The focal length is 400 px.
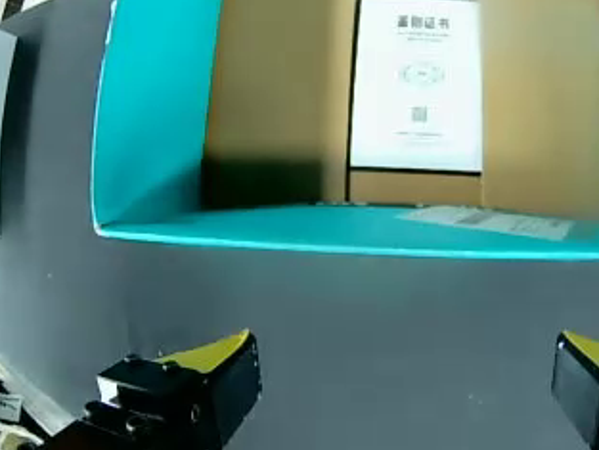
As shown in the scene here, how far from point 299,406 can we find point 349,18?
1.228 feet

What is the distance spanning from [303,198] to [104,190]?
175 millimetres

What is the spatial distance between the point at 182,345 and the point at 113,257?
12.2cm

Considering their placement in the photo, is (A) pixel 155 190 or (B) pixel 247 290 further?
(B) pixel 247 290

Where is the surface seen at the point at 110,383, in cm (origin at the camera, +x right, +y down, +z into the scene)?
(-4.4, 3.4, 7.7)

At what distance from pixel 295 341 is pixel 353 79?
245 mm

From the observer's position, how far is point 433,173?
1.072 ft

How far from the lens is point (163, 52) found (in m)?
0.287

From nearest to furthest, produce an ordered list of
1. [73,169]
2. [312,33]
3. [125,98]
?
[125,98] → [312,33] → [73,169]

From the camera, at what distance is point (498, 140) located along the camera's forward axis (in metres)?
0.309

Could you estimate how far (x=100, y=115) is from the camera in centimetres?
22.9

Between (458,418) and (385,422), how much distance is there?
0.071 m

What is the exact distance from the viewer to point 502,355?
325 mm

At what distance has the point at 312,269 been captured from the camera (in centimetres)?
36.3

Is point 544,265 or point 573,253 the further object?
point 544,265

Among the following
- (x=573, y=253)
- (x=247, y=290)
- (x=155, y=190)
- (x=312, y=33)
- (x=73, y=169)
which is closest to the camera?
(x=573, y=253)

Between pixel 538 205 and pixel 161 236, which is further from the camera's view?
pixel 538 205

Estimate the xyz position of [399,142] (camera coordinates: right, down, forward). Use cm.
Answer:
(8.3, -7.0, 33.2)

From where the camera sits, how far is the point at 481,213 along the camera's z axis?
29.1 cm

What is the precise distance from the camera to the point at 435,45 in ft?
1.042

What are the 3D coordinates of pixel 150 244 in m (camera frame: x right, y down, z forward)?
(-0.159, 0.021, 0.407)

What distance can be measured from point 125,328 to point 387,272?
30.3 cm

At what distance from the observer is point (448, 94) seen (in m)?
0.318
